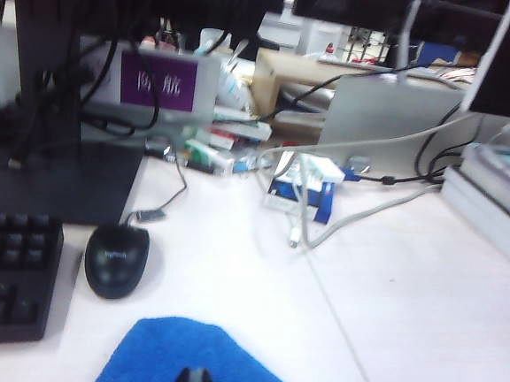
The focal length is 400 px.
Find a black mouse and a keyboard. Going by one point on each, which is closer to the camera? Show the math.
Black mouse: at (117, 248), depth ≈ 40.6 cm
Keyboard: at (1, 258), depth ≈ 36.5 cm
Compare the depths: 36.5 < 40.6
Closer: keyboard
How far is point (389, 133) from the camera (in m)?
0.736
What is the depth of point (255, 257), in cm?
48.7
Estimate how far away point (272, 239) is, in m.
0.525
